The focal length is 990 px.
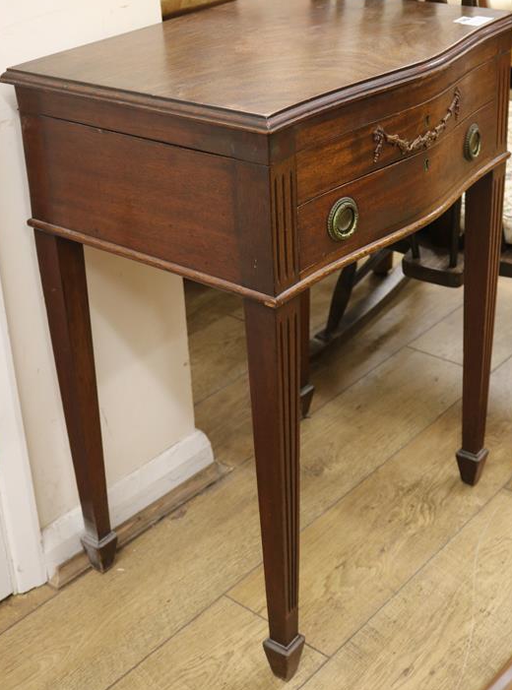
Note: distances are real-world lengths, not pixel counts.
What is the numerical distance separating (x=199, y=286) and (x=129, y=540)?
3.48ft

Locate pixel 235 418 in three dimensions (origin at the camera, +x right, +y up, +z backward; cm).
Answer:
(-4, -16, -210)

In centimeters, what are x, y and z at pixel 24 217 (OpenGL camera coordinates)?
(-34, 19, -145)

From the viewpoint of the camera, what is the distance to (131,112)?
1.18 metres

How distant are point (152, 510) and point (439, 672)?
0.61m

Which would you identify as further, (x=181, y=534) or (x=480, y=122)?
(x=181, y=534)

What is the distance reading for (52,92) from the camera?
49.6 inches

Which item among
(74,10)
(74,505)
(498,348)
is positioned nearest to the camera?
(74,10)

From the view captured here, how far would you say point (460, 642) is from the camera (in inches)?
59.3

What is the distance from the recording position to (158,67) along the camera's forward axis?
126 centimetres

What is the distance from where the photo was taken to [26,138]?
135cm

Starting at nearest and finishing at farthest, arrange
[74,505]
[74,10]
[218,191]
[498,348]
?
[218,191] → [74,10] → [74,505] → [498,348]

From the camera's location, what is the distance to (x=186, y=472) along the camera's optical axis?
1.88 m

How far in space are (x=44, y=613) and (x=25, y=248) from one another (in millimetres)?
590

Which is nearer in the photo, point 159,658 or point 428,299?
point 159,658

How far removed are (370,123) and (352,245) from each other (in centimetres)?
15

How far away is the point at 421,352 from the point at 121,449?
853 mm

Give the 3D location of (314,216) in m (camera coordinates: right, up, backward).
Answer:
(0.07, 0.15, -1.14)

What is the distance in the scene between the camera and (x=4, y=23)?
52.6 inches

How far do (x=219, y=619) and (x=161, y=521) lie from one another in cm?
28

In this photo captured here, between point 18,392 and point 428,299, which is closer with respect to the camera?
point 18,392

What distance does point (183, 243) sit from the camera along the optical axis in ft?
3.96

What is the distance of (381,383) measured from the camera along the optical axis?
220 centimetres
